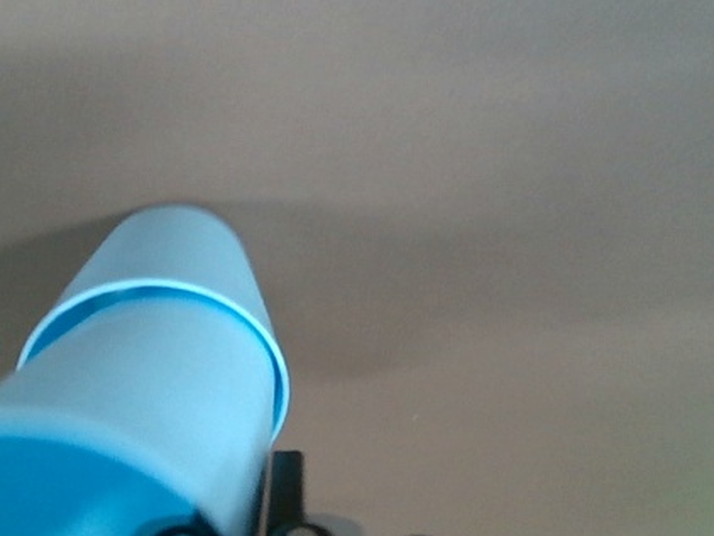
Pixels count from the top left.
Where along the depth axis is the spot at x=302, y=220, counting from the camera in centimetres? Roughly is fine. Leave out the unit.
25
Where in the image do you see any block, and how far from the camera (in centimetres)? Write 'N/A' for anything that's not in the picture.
N/A
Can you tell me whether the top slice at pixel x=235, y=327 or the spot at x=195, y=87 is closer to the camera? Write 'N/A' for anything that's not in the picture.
N/A
